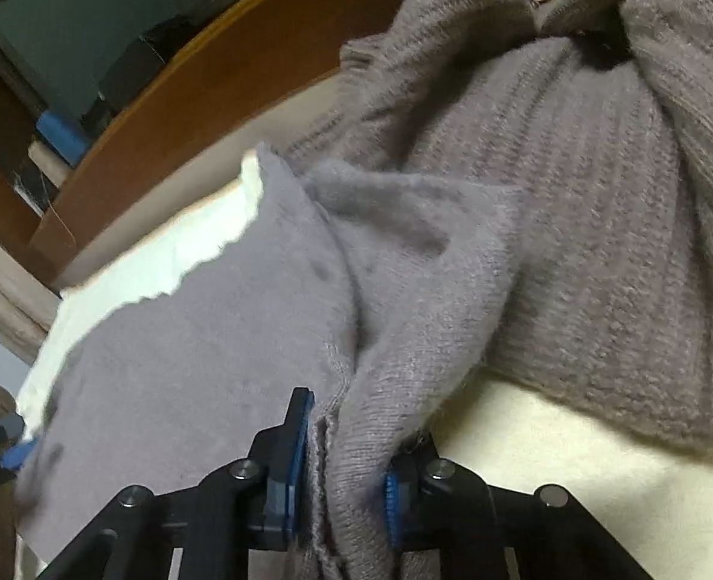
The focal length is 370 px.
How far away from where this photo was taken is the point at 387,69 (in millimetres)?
161

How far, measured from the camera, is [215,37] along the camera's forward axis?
0.929 feet

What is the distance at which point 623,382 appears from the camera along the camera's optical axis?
0.081 metres

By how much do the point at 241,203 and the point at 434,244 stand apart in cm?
25.6

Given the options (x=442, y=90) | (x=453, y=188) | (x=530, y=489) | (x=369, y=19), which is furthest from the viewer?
(x=369, y=19)

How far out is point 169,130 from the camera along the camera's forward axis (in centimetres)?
36.9

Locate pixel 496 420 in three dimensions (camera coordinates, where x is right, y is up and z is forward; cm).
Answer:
(4.6, -4.2, 11.0)

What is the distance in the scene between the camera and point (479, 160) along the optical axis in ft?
0.473

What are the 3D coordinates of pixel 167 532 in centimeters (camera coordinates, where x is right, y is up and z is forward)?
(-4.1, -5.3, 5.9)

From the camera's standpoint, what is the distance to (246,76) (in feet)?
1.038

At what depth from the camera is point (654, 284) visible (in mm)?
81

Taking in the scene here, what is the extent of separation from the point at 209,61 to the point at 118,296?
11.79 inches

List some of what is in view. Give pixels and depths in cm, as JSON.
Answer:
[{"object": "brown ribbed sweater", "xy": [639, 212], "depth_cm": 9.1}]

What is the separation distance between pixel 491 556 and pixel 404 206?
4.63 inches

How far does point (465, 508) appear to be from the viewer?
64mm

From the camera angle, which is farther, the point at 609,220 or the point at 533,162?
the point at 533,162

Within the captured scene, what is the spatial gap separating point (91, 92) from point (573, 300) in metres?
0.701

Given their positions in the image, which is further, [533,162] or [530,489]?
[533,162]
